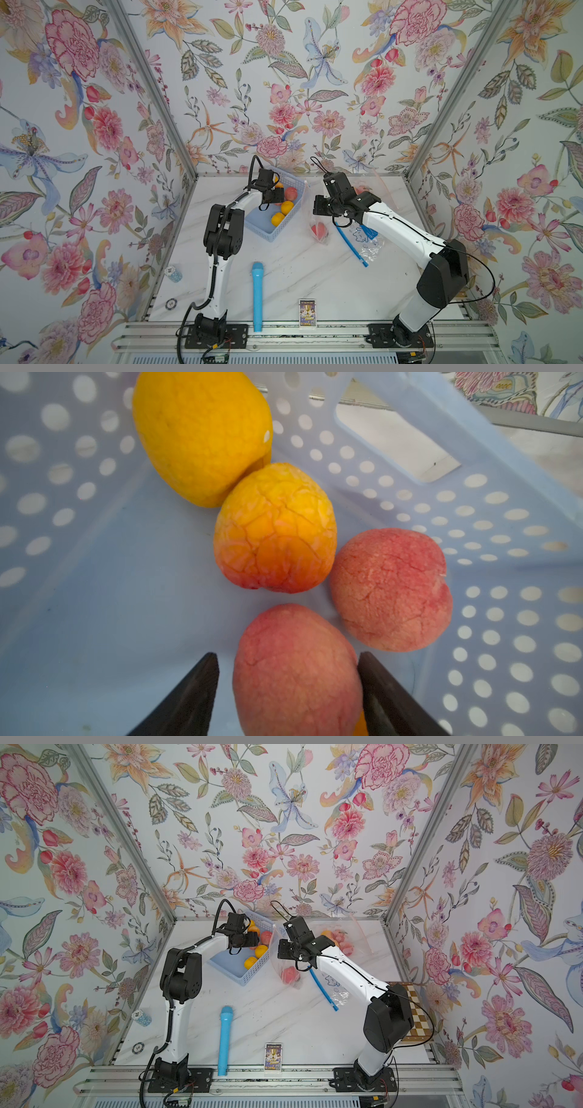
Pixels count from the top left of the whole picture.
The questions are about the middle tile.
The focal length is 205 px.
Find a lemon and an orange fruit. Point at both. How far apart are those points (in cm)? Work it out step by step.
Lemon: at (202, 435), depth: about 7.7 cm
Orange fruit: at (274, 529), depth: about 8.0 cm
Offset in the image plane: about 4.3 cm
Depth offset = 8.0 - 7.7 = 0.3 cm
Straight-line distance = sqrt(offset in the image plane^2 + depth offset^2) = sqrt(4.3^2 + 0.3^2) = 4.3 cm
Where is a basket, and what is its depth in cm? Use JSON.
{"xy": [505, 573], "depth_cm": 13.4}
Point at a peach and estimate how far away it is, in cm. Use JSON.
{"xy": [296, 674], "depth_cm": 7.8}
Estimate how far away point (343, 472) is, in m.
0.13
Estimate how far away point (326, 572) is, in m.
0.10
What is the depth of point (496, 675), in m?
0.12
